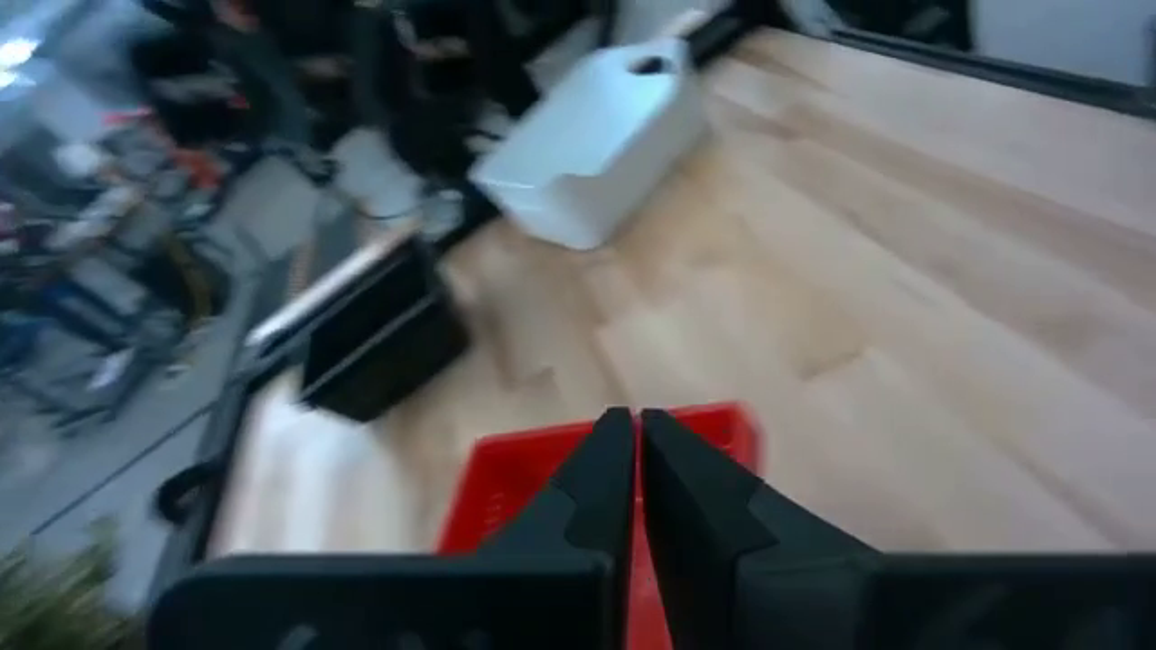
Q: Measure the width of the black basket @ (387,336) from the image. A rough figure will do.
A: 15 centimetres
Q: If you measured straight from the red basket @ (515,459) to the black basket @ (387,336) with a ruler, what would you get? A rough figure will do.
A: 22 centimetres
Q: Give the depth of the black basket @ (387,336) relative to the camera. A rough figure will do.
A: 49 centimetres
